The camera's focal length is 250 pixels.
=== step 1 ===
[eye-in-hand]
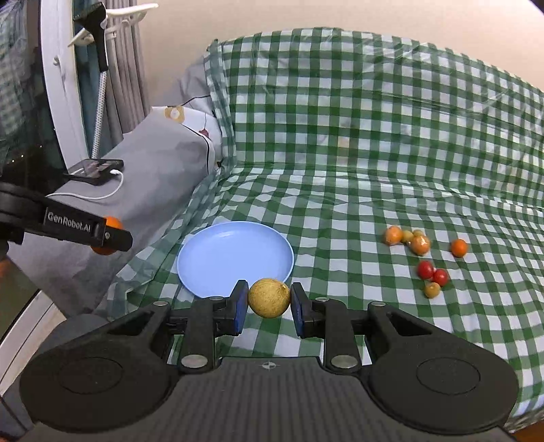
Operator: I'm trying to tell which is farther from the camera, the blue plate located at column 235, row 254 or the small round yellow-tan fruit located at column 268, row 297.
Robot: Of the blue plate located at column 235, row 254 and the small round yellow-tan fruit located at column 268, row 297, the one sitting further away is the blue plate.
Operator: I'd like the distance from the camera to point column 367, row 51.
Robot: The camera's distance to point column 367, row 51 comes out to 53.2 centimetres.
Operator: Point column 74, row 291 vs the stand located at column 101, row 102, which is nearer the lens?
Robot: Between point column 74, row 291 and the stand located at column 101, row 102, the one more in the foreground is point column 74, row 291.
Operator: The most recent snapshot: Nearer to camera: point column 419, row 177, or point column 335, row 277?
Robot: Measured from the camera, the closer of point column 419, row 177 and point column 335, row 277 is point column 335, row 277.
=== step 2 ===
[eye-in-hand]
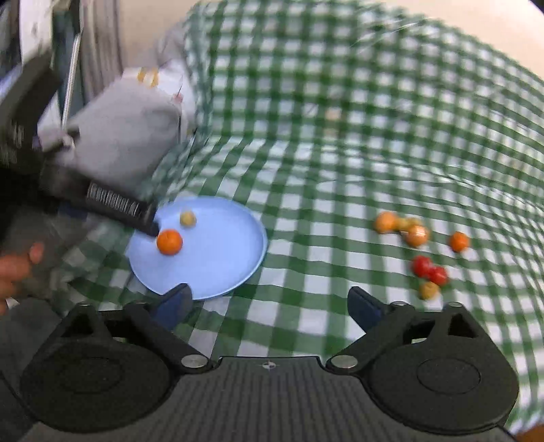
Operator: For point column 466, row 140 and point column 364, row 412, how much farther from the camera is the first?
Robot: Relative to point column 364, row 412, point column 466, row 140 is further back by 46.7 centimetres.
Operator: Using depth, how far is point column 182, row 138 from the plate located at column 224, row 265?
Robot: The 3D distance between point column 182, row 138 and the plate located at column 224, row 265 comes to 37.9 centimetres.
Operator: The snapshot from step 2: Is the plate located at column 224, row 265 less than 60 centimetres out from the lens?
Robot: Yep
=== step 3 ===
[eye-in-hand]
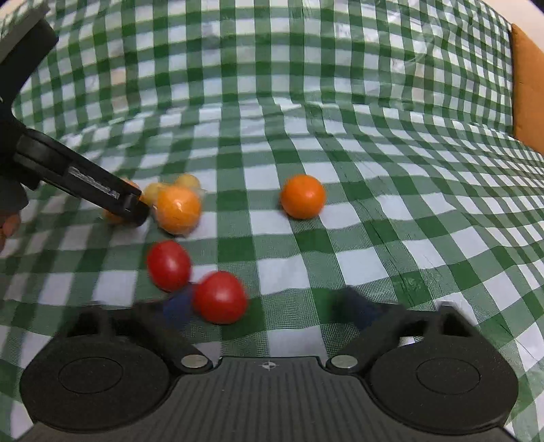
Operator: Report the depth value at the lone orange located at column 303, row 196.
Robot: The lone orange located at column 303, row 196 appears at a camera distance of 19.5 centimetres.
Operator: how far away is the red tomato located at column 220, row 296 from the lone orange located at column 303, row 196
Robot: Measured in 3D, the distance from the lone orange located at column 303, row 196 to the red tomato located at column 220, row 296 is 10.3 centimetres.
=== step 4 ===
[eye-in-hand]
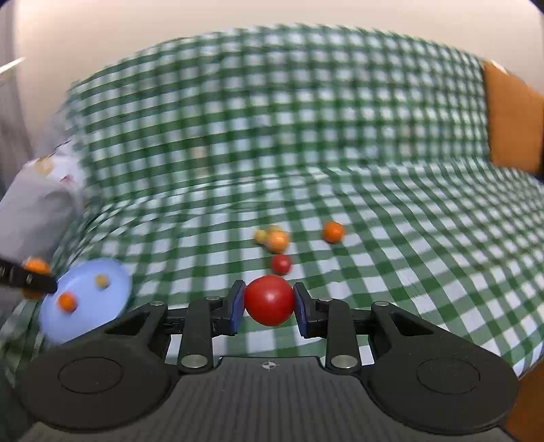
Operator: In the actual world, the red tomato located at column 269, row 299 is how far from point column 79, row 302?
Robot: Between the red tomato located at column 269, row 299 and point column 79, row 302, the distance is 40.5 centimetres.
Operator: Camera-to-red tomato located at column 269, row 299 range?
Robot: The camera's distance to the red tomato located at column 269, row 299 comes out to 12.1 centimetres.
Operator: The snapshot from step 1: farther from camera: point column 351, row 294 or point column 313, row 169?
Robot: Comparing point column 351, row 294 with point column 313, row 169, the object at greater depth is point column 313, row 169.
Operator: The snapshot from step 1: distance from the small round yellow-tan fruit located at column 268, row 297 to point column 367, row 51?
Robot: Measured in 3D, the distance from the small round yellow-tan fruit located at column 268, row 297 to point column 367, row 51 is 70.8 centimetres.
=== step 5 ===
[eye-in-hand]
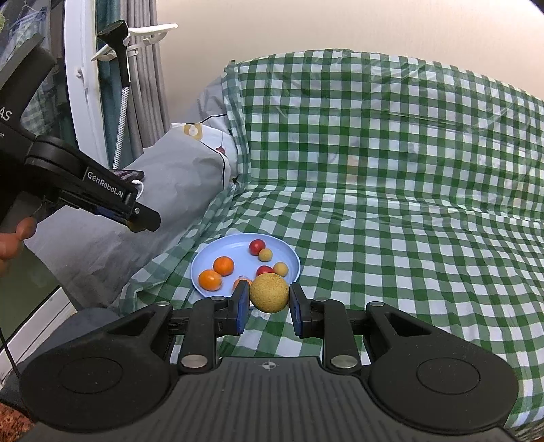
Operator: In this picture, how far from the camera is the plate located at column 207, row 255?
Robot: The camera depth at the plate located at column 207, row 255 is 48.0 centimetres.
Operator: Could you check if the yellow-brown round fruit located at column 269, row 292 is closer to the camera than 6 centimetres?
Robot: Nope
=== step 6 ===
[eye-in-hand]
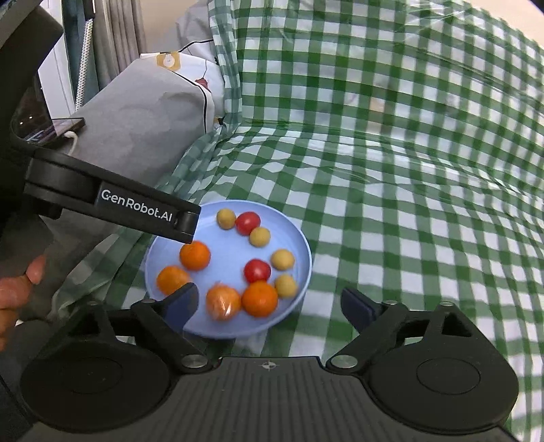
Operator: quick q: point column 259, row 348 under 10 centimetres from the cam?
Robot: Nope
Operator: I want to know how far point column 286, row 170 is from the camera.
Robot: The distance from the camera to point column 286, row 170 is 42.5 centimetres.
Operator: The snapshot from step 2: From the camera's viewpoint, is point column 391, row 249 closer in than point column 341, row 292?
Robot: Nope
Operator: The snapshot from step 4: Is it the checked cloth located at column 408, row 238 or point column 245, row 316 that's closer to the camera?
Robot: In the depth comparison of the checked cloth located at column 408, row 238 and point column 245, row 316, the closer one is point column 245, row 316.
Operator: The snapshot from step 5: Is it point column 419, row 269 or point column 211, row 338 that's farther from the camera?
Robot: Between point column 419, row 269 and point column 211, row 338, the object deeper in the scene is point column 419, row 269.
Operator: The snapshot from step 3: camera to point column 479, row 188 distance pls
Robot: The distance from the camera to point column 479, row 188 is 25.1 centimetres.
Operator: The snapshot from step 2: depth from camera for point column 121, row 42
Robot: The range from the camera to point column 121, row 42 is 68.6 centimetres.
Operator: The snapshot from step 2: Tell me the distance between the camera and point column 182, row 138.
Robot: The picture puts point column 182, row 138 at a depth of 56.0 centimetres.
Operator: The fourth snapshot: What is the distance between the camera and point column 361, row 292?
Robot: From the lens, point column 361, row 292 is about 33.6 centimetres away.
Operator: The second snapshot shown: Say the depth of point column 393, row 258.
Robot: From the lens, point column 393, row 258 is about 36.0 centimetres away.
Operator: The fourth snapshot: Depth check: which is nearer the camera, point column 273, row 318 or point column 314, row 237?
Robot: Between point column 273, row 318 and point column 314, row 237, the one more in the foreground is point column 273, row 318.
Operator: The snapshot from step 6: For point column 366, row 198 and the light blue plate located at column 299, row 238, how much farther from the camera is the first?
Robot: The distance from the camera to point column 366, row 198 minus the distance to the light blue plate located at column 299, row 238 comes out to 8.3 centimetres.
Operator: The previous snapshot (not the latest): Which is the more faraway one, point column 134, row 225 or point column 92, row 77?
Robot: In terms of distance to the camera, between point column 134, row 225 and point column 92, row 77 the larger belongs to point column 92, row 77.
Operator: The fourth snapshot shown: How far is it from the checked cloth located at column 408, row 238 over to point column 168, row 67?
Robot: Point column 168, row 67 lies at a distance from the checked cloth located at column 408, row 238 of about 69.5 centimetres.
